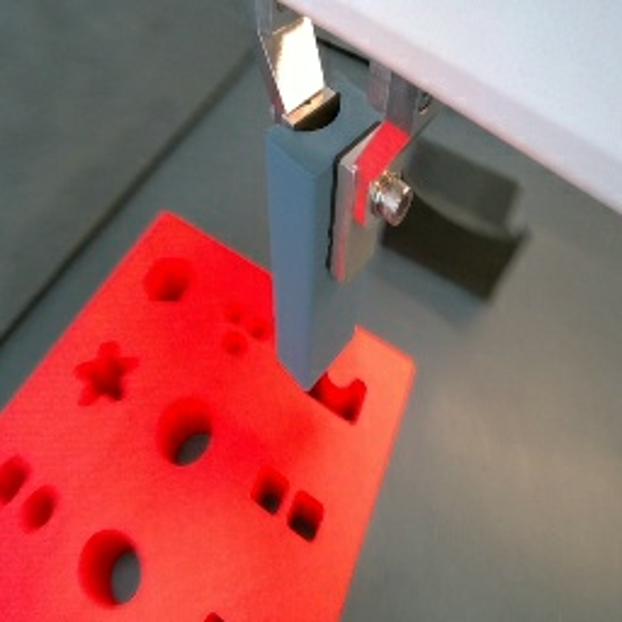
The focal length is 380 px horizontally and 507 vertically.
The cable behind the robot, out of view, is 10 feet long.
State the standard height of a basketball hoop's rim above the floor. A standard basketball rim is 10 feet, or about 3.05 metres, above the floor.
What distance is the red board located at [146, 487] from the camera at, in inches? 9.0in
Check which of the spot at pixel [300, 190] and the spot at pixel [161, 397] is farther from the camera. the spot at pixel [161, 397]
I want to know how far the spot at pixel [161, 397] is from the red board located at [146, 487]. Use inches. 1.8in
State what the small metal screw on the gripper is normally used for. A screw is normally used to fasten parts together.
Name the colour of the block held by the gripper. Blue-grey
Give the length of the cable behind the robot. The cable behind the robot is 10 feet long.
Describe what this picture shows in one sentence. A gripper holds a blue-grey block above a red board with variously shaped holes, on a dark grey surface.
